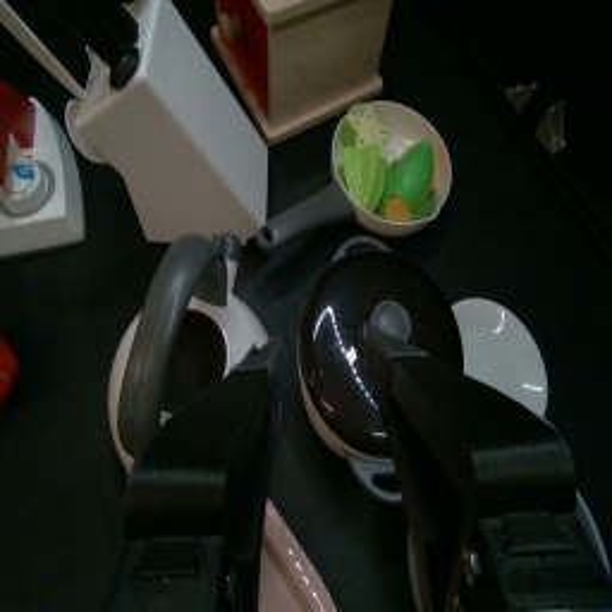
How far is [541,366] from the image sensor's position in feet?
1.041

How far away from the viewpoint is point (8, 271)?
1.035ft

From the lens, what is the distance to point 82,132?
24.8cm

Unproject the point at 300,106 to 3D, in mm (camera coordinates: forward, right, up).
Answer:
(388, -9, 153)

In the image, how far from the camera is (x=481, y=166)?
0.408 m

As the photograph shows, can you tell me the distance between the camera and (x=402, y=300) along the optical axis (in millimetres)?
266

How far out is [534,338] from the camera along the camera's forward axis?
0.331 meters

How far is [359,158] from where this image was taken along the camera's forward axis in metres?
0.344

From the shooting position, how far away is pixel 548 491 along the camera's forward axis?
0.071 meters

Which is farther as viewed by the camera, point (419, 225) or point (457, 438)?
point (419, 225)

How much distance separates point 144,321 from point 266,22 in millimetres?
218

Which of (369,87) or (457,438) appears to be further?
(369,87)

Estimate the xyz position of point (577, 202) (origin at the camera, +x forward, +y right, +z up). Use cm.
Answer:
(38.6, 27.9, 7.9)

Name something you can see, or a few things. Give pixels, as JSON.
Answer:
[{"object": "kettle", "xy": [178, 335]}]

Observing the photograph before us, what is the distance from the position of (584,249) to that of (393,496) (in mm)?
297

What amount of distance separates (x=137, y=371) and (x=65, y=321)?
0.554 feet

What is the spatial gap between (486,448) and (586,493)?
28.9cm

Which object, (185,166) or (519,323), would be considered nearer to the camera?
(185,166)
